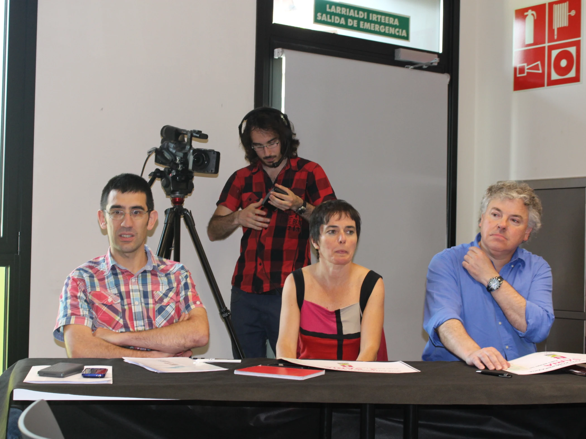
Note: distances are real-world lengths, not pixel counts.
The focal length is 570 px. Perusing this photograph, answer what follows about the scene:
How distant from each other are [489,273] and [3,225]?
2.15 metres

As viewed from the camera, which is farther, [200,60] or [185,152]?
[200,60]

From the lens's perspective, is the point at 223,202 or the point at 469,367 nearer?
the point at 469,367

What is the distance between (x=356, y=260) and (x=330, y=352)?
145 cm

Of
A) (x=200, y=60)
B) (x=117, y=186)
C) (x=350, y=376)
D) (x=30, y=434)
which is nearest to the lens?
(x=30, y=434)

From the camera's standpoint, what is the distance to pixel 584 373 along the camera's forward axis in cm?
152

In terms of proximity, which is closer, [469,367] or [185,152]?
[469,367]

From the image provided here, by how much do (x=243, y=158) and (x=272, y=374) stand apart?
1.90 metres

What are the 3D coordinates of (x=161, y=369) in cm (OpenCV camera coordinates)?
(-32, 37, 140)

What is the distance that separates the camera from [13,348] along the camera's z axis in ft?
8.71

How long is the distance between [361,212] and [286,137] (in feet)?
3.11

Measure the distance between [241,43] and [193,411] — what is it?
7.24 ft

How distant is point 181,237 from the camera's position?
3012 mm

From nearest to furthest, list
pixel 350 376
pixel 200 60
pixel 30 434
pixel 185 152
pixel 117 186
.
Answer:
1. pixel 30 434
2. pixel 350 376
3. pixel 117 186
4. pixel 185 152
5. pixel 200 60

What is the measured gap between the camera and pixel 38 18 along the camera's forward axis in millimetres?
2691

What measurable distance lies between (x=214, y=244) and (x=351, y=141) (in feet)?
3.37

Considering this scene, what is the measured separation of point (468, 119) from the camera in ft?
12.7

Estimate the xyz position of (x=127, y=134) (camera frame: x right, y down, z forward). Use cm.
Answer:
(-84, -43, 287)

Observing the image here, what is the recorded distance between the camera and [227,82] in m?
3.11

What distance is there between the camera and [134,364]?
1.49m

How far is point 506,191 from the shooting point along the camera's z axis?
2.03m

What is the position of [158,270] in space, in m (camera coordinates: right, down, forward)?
(-0.49, 0.19, 2.08)

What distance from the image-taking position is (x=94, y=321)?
1.93m
